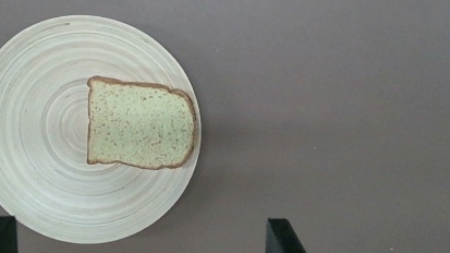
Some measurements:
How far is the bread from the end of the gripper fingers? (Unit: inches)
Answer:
15 inches
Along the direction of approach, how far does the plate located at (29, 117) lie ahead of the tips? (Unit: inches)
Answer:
16 inches
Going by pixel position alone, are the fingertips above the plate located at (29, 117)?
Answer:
no
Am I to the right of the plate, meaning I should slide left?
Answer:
yes
